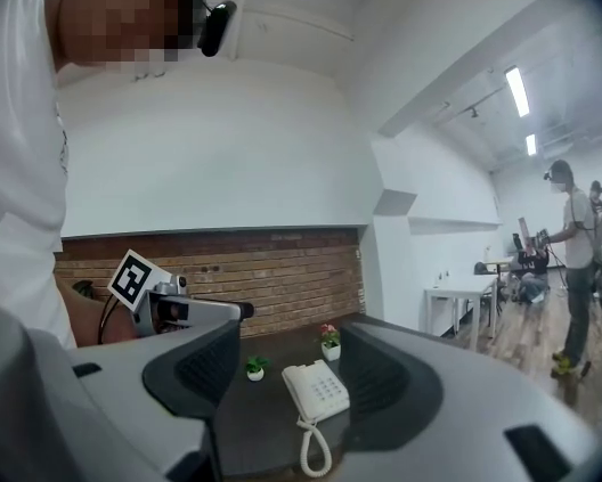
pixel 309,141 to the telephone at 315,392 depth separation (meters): 0.746
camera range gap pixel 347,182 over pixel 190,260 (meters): 0.318
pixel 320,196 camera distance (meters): 1.123
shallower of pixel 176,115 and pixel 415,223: pixel 176,115
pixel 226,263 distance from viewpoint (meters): 0.979
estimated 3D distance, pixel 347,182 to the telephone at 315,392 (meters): 1.229
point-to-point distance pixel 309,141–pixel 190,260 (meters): 1.140
